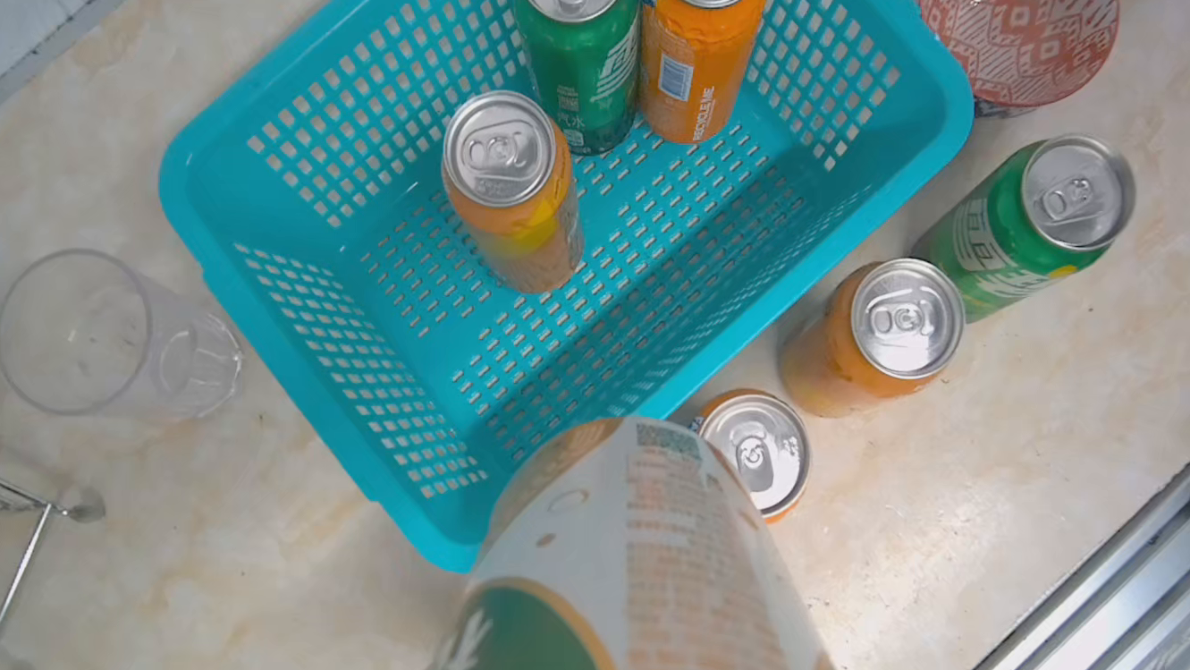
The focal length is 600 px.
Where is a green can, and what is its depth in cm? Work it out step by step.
Position in the image: (1049, 208)
Opposite edges: (990, 174), (1075, 271)
Size in the image = √((1075 - 990)² + (271 - 174)²) = 129 px
Real size ≈ 6.0 cm
Distance = focal length × real size / size in the image = 600 × 6.0 / 129 = 27.9 cm
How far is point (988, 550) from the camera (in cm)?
38.4
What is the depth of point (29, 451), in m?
0.396
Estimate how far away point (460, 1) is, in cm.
33.6
